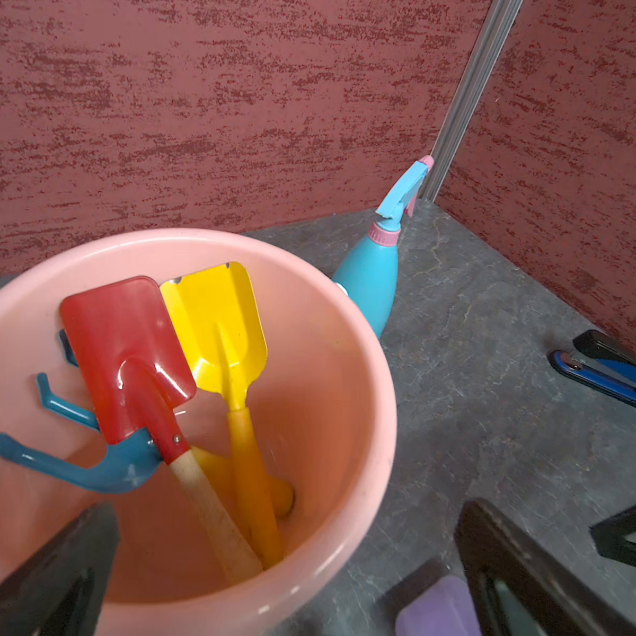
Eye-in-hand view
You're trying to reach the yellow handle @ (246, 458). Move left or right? left
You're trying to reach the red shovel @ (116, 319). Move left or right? left
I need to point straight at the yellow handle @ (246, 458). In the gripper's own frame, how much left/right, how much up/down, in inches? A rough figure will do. left by 1 inch and down by 4 inches
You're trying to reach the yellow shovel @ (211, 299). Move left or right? left
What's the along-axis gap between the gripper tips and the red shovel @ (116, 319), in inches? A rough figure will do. 6 inches
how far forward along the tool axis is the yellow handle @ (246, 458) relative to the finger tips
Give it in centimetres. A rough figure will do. 12 centimetres
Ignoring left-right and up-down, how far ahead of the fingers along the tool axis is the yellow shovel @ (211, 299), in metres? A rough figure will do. 0.18 metres
